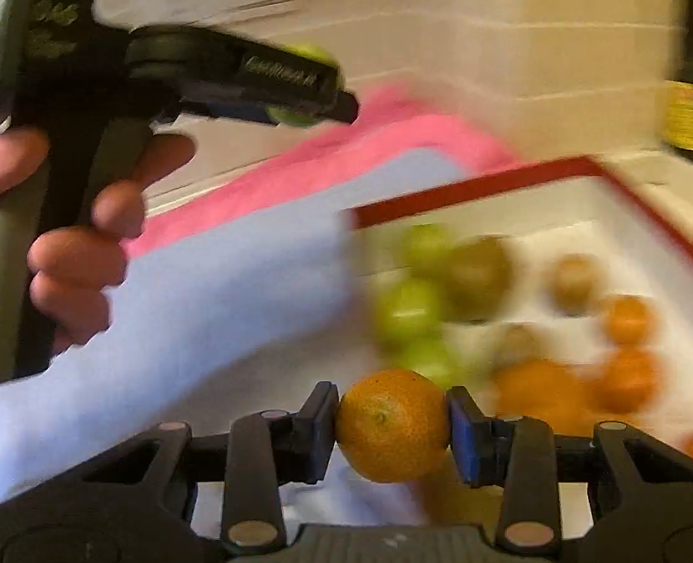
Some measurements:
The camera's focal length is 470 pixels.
(1) Find an orange and give the pixel. (Use unknown if it's out of view.)
Solution: <393, 426>
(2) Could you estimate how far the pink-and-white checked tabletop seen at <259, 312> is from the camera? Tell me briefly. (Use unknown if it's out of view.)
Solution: unknown
(3) Give me the range from the camera to pixel <126, 171>. Tell me briefly.
Solution: The camera sees pixel <126, 171> at a depth of 151 mm.
